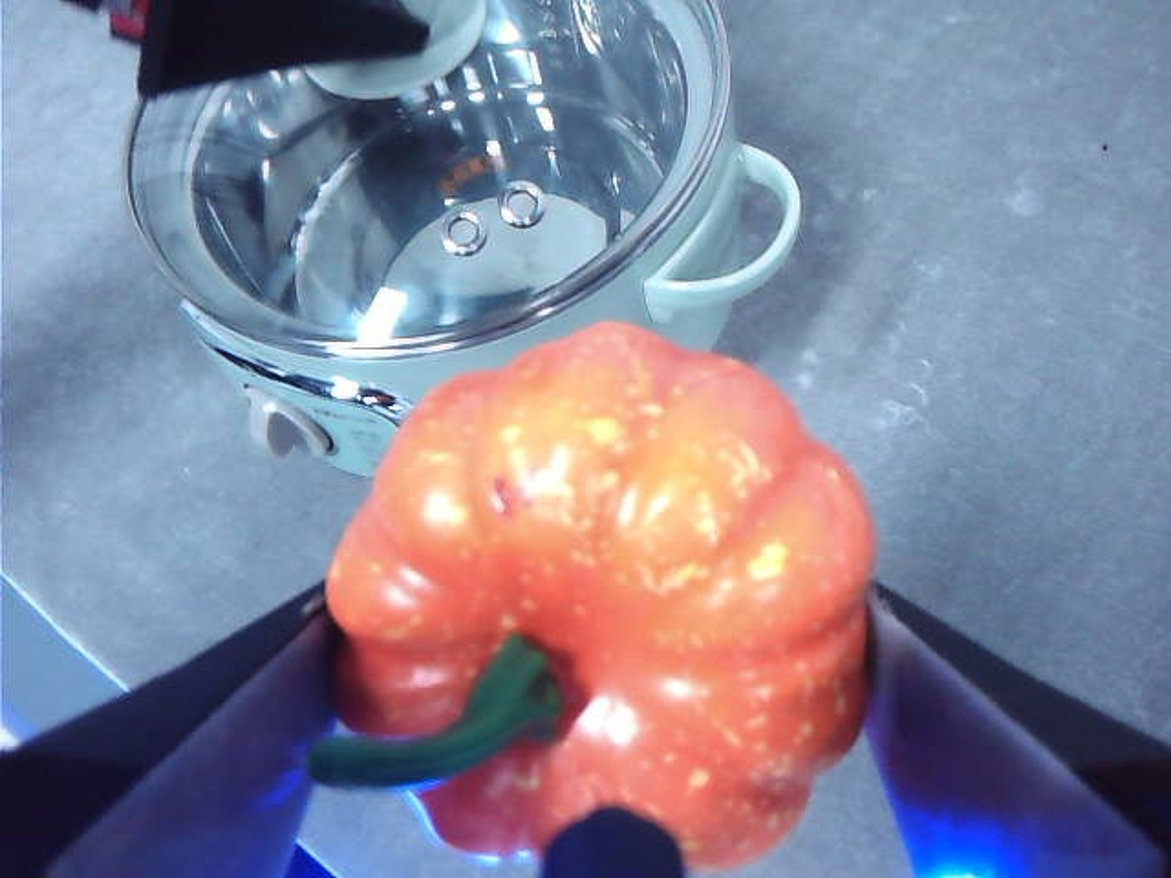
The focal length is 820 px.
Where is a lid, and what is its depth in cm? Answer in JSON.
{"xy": [445, 211], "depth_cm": 45.2}
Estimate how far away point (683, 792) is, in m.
0.10
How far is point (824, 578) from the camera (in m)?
0.10
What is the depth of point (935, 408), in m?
0.39
